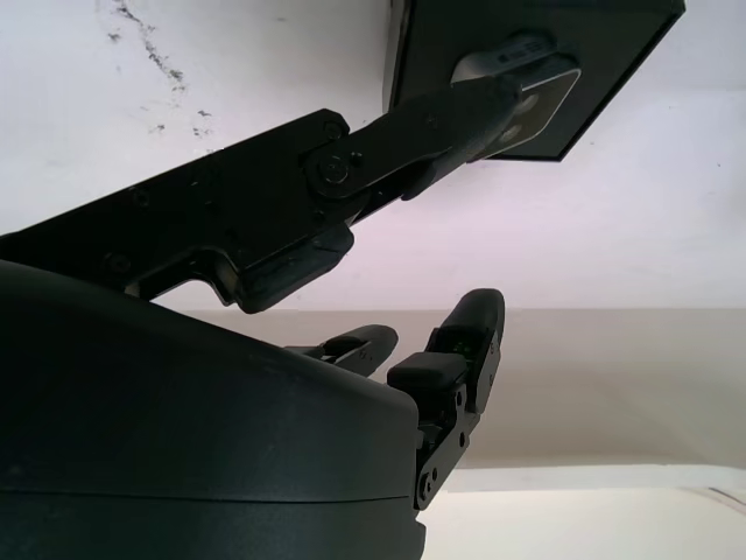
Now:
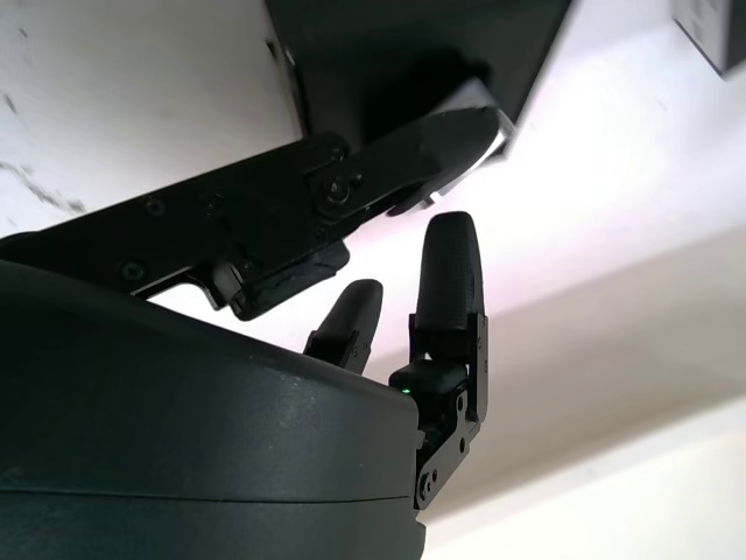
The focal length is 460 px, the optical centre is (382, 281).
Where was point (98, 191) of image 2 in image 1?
[200, 66]
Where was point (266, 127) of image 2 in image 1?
[361, 59]
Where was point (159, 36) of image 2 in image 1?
out of view
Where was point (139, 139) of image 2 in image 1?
[251, 32]
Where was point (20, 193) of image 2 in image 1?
[136, 45]
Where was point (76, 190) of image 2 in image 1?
[182, 58]
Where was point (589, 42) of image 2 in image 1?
[674, 79]
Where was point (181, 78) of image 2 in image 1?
out of view
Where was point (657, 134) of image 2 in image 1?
[709, 188]
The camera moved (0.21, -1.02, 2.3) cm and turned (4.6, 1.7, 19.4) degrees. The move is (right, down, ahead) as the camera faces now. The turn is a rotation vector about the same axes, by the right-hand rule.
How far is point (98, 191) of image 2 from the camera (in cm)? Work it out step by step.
Same point in image 1: (200, 66)
Lens distortion: small
Without the rotation = (200, 66) rotated by (-4.6, -1.7, -19.4) degrees = (135, 179)
Parallax in x = 135 - 98 = 37 px
Pixels from centre = 135 - 382 = -247 px
Depth = (focal length * move right - pixels from centre * move ahead) / parallax = (460 * 0.21 - (-247) * 2.3) / 37 = (96.6 - (-568.1)) / 37 = 664.7 / 37 = 18.0 cm
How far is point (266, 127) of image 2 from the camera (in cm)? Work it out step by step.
Same point in image 1: (361, 59)
Lens distortion: small
Without the rotation = (361, 59) rotated by (-4.6, -1.7, -19.4) degrees = (284, 122)
Parallax in x = 284 - 266 = 18 px
Pixels from centre = 284 - 382 = -98 px
Depth = (focal length * move right - pixels from centre * move ahead) / parallax = (460 * 0.21 - (-98) * 2.3) / 18 = (96.6 - (-225.4)) / 18 = 322 / 18 = 17.9 cm
